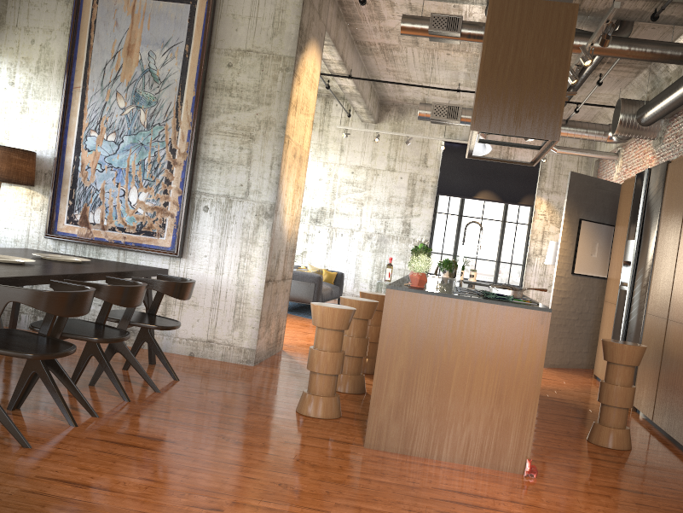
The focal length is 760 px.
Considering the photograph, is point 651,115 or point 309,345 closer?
point 309,345

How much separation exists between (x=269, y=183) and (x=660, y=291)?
461 cm

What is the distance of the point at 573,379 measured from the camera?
36.1 feet

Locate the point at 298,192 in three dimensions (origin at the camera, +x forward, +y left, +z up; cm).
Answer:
(972, 54, 82)

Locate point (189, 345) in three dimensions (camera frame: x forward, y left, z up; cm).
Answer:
(869, 174, -102)

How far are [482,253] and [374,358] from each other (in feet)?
35.2

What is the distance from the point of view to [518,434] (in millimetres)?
5609

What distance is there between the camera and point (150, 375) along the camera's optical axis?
737 centimetres

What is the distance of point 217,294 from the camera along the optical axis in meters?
8.65

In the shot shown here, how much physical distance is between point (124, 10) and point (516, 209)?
12.7m

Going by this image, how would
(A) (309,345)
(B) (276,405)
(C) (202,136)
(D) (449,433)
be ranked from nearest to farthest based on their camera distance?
(D) (449,433) < (B) (276,405) < (C) (202,136) < (A) (309,345)

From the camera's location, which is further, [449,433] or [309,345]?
[309,345]

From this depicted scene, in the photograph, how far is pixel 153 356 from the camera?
7.90 m

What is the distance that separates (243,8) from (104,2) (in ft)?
5.31

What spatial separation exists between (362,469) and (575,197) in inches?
314

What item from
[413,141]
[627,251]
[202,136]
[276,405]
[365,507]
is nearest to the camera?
[365,507]

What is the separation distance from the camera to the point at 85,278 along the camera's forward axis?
20.3 feet

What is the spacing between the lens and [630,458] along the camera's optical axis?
656 cm

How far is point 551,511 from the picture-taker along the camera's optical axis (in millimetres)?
4834

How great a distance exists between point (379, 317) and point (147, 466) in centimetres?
481

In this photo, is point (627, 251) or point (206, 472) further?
point (627, 251)

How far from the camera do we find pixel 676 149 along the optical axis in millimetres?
11924

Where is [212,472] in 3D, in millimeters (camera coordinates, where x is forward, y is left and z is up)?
(4734, 805, -1351)
